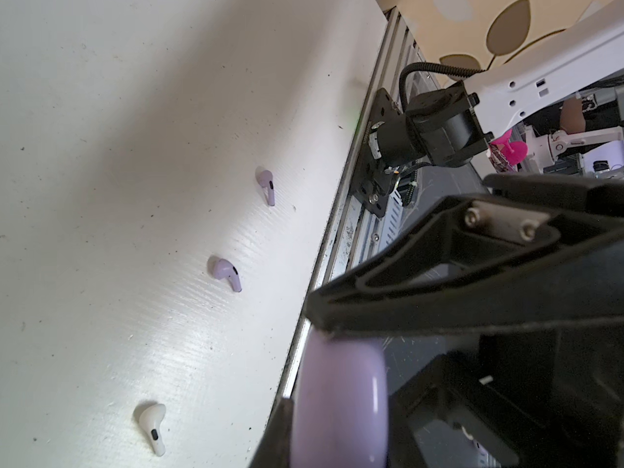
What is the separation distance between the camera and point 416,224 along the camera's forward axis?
11.4 centimetres

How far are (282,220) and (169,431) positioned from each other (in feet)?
0.622

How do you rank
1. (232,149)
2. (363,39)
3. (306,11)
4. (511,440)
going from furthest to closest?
1. (363,39)
2. (306,11)
3. (232,149)
4. (511,440)

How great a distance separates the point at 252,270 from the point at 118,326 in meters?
0.111

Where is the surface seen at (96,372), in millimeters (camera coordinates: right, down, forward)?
(-136, 82, 223)

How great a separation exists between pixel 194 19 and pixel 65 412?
0.993ft

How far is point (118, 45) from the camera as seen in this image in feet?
0.858

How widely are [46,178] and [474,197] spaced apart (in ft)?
0.817

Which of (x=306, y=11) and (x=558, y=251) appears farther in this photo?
(x=306, y=11)

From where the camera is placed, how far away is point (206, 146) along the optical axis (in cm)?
29.8

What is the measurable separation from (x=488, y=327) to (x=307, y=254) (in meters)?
0.290

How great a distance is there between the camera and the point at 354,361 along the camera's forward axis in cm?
7.4

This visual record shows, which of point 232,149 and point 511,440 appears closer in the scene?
point 511,440

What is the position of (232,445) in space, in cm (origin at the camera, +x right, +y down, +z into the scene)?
(-6.3, 16.0, 27.4)

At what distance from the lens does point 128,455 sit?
22.7cm

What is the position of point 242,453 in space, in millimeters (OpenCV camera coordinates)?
(-56, 169, 278)

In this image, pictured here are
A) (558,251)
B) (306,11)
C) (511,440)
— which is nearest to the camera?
(558,251)

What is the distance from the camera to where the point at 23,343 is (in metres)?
0.202

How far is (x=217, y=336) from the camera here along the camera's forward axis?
0.280m

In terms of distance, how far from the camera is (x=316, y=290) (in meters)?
0.087

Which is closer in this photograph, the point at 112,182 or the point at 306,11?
the point at 112,182

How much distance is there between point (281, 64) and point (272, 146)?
98mm

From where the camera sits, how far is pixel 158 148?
0.270m
